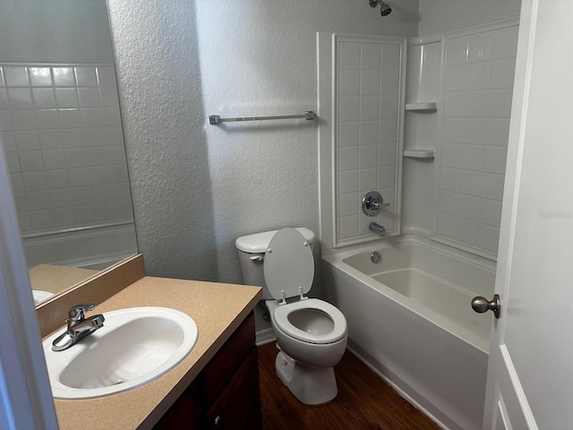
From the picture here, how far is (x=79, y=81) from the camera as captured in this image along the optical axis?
4.70ft

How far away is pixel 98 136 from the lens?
154 cm

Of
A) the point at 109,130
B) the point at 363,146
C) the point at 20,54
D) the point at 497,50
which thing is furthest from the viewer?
the point at 363,146

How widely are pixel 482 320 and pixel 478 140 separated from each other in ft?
3.44

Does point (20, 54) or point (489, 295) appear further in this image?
point (489, 295)

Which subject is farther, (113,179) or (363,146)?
(363,146)

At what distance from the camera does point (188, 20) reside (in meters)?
1.92

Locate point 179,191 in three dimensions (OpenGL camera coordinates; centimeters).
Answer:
(-53, 12, -199)

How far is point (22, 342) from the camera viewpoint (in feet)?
1.39

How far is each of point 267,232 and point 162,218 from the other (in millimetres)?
637

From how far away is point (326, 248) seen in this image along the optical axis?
2.60m

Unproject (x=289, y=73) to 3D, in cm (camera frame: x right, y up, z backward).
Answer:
(2, 78, -223)

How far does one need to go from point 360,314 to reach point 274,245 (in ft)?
2.13

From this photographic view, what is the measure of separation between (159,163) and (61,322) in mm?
824

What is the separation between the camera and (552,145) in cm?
69

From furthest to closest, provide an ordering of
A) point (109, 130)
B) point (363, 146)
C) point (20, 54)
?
point (363, 146) → point (109, 130) → point (20, 54)

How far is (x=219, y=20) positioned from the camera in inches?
79.4

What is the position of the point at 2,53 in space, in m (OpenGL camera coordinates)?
(-0.82, 0.46, -1.16)

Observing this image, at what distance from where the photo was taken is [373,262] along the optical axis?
272cm

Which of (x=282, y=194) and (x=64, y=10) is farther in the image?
(x=282, y=194)

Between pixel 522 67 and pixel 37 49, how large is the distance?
1.39m

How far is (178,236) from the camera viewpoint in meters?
2.01

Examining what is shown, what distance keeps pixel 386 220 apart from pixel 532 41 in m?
1.97
